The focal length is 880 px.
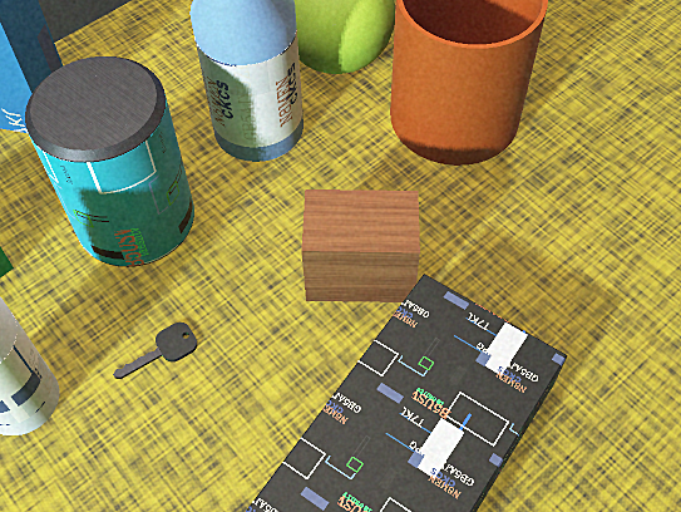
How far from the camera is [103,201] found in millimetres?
474

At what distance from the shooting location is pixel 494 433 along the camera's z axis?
436 mm

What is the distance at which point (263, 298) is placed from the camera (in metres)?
0.523

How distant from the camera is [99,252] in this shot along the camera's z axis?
1.716 feet

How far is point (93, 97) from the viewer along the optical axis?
1.517ft

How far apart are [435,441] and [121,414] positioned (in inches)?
6.89

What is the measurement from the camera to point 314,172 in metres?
0.573

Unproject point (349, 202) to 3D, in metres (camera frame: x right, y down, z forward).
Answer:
(0.005, -0.030, 0.492)

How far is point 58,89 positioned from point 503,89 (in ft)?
0.830

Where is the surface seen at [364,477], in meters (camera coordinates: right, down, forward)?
(0.011, 0.107, 0.425)

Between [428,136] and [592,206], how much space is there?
11.3 cm

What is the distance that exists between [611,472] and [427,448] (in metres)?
0.107

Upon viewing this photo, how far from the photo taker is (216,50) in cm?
49.8

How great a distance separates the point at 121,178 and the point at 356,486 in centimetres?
19.8

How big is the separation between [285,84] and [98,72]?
11.3cm

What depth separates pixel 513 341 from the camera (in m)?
0.463

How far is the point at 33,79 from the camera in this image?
1.810ft

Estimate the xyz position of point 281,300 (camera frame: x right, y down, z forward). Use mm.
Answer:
(-35, 26, 522)
